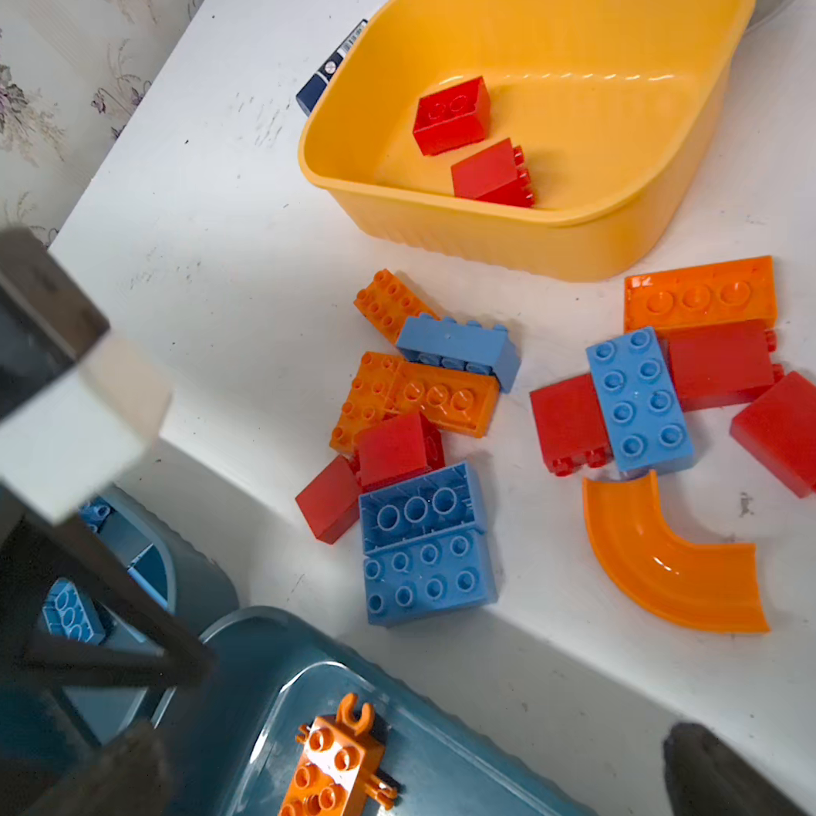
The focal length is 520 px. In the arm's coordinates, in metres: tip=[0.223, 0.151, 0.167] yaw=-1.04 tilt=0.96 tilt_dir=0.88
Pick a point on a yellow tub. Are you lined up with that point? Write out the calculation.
Yellow tub: at (607, 69)
Where the gripper would land if it went straight down: (560, 715)
Error right in the picture ~ 0.072 m
Error up in the picture ~ 0.344 m
Picture right, in the arm's axes = (cos(yaw), sin(yaw)) = (cos(-1.04), sin(-1.04)) = (0.506, -0.862)
Picture up, in the arm's axes = (-sin(yaw), cos(yaw)) = (0.862, 0.506)
Move = error right * picture right + error up * picture up = 0.072 * (0.506, -0.862) + 0.344 * (0.862, 0.506) = (0.333, 0.112) m
Target = tip + move = (0.223, 0.151) + (0.333, 0.112) = (0.556, 0.263) m
Distance to move = sqrt(0.333**2 + 0.112**2) = 0.351 m
Lined up (within 0.02 m)? 0.351 >= 0.02, so no
